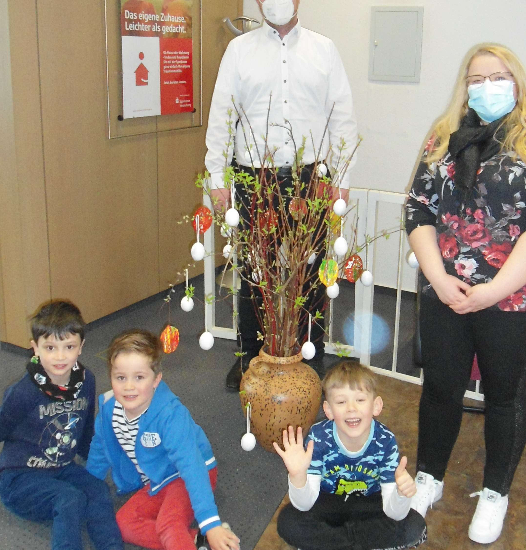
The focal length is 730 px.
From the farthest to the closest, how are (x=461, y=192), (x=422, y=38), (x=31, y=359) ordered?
(x=422, y=38) > (x=31, y=359) > (x=461, y=192)

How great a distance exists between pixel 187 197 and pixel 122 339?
2.04 meters

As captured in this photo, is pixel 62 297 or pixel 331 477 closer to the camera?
pixel 331 477

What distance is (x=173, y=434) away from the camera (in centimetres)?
204

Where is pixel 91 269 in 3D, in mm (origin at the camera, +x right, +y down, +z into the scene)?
(-809, -25, 3443)

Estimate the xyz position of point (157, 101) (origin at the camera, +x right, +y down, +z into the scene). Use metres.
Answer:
(-0.53, -0.86, 3.64)

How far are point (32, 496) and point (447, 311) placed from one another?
127 centimetres

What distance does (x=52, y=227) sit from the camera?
126 inches

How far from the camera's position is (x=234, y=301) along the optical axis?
3.23 m

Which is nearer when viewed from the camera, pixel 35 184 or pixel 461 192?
pixel 461 192

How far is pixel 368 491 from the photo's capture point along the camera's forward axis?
1973 mm

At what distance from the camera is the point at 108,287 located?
11.7ft

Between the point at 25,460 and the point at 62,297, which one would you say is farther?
the point at 62,297

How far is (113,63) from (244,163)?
38.3 inches

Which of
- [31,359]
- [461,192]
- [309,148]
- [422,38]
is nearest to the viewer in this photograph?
[461,192]

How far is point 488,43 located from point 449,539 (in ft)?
4.59

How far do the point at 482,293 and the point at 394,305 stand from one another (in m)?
2.20

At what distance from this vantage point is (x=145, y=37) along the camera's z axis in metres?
3.49

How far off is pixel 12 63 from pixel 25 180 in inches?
18.4

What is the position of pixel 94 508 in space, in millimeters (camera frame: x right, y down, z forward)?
(-478, 662, 2071)

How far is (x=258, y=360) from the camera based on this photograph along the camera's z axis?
8.05ft

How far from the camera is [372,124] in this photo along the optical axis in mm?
4037

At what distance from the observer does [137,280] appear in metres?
3.75
